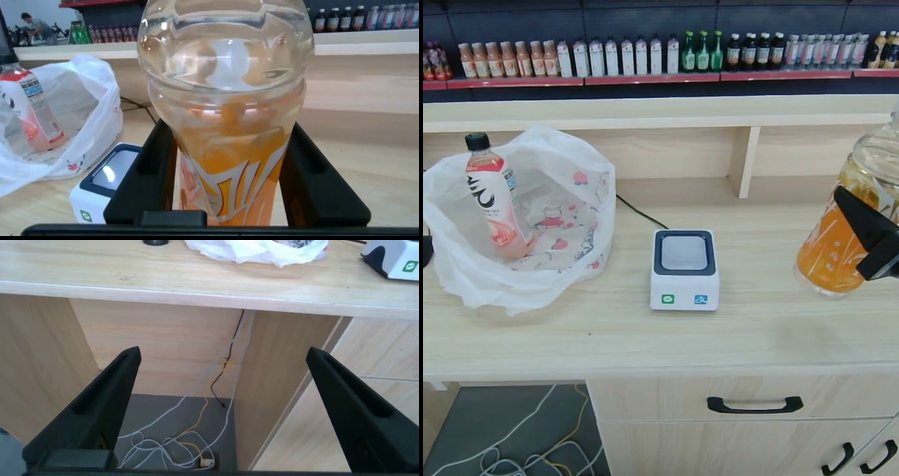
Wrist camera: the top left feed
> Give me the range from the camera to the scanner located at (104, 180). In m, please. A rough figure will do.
It's 0.30 metres away.
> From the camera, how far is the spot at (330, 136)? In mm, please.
Somewhere near 427 millimetres.
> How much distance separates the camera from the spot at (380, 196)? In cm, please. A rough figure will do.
It's 30 centimetres away.
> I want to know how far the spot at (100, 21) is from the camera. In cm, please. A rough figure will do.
204 centimetres or so.
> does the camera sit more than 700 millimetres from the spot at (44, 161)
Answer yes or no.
no
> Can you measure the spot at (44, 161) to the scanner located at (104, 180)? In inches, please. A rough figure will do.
~10 inches
